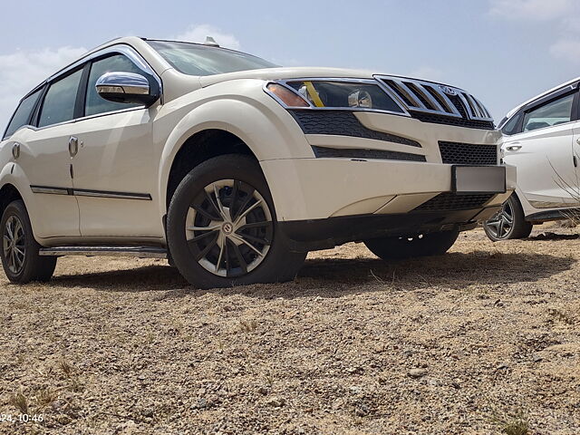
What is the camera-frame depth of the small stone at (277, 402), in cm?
222.9
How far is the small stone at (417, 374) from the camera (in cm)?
239.3
